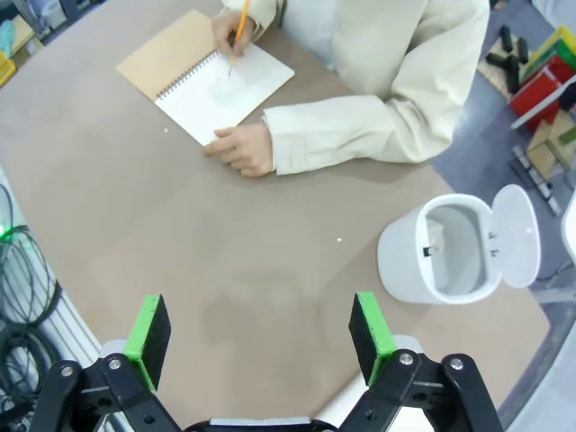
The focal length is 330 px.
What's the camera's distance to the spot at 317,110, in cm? The camera is 46.2 centimetres from the spot at 317,110.
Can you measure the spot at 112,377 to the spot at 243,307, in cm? ~37.3 centimetres
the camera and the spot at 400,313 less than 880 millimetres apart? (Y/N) Y
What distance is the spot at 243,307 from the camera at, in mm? About 452 millimetres from the camera.
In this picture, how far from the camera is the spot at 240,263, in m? Around 0.464 metres.
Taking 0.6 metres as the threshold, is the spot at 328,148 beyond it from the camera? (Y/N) N
